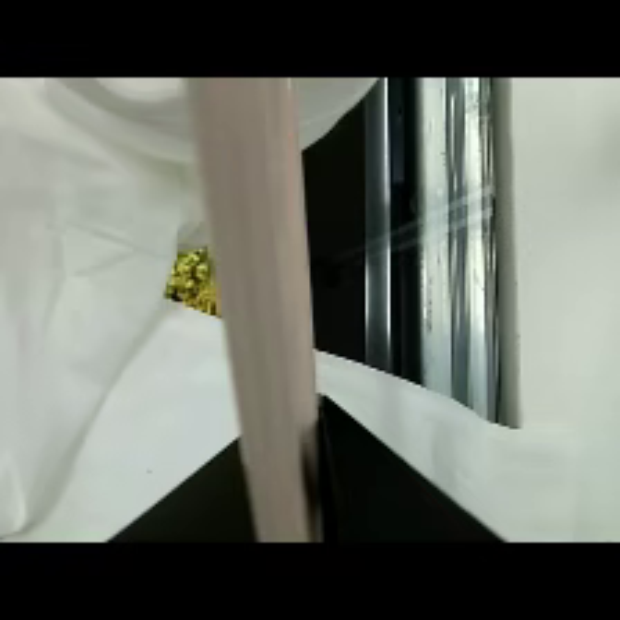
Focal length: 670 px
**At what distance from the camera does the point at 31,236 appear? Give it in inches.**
9.7

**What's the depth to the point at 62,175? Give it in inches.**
9.8

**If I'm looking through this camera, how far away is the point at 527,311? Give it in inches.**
12.2

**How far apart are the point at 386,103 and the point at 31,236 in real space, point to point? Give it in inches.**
6.7

